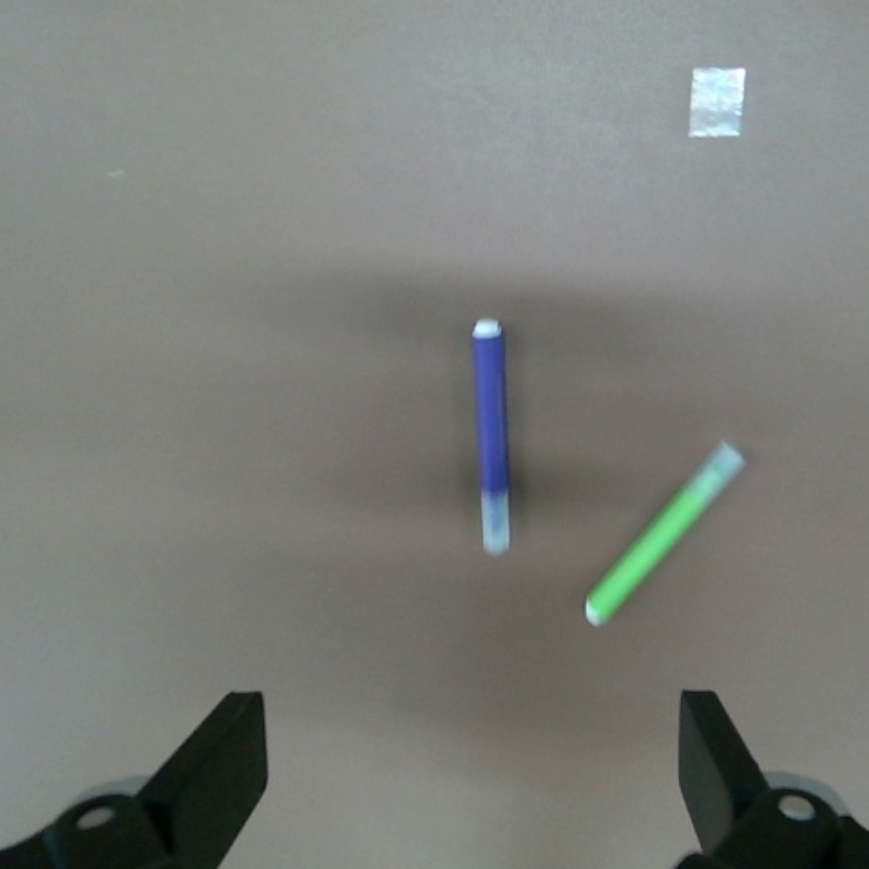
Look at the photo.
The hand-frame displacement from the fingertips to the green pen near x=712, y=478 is 117 mm to the right, 22 mm up and 226 mm forward.
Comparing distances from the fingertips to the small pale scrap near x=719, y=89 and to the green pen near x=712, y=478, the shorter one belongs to the green pen.
